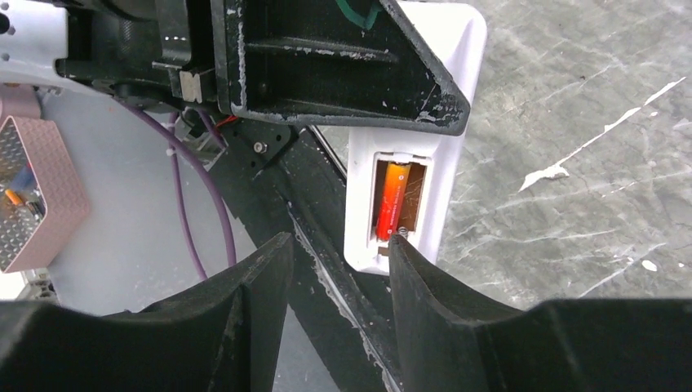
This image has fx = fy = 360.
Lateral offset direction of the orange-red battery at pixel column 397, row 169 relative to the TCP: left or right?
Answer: Right
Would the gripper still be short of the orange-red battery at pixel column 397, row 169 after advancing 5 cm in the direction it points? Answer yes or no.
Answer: No
